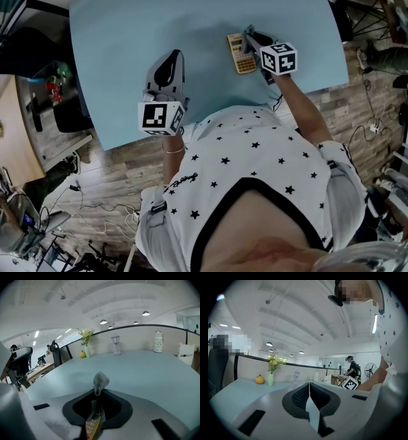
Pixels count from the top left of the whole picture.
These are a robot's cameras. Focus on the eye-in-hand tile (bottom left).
Taking depth into account, what's the distance between the spot at column 74, row 319 and the small grey cloth located at column 101, row 381 (centimetres)? Roughly is fine. Leave out the unit.
Answer:
402
Quick one: depth of the spot at column 74, row 319 (centimetres)? Roughly is fine. Leave out the unit.
Answer:
273
The spot at column 65, row 334 — depth (centimetres)? Roughly is fine. Leave out the unit.
Answer:
410
Could you estimate how far the small grey cloth located at column 101, row 381 is from the camera (centimetres)? Roughly is fine. Leave out the unit.
Answer:
10
Less than 100 centimeters between the lens and the spot at column 68, row 346? Yes or no?
Answer:
yes
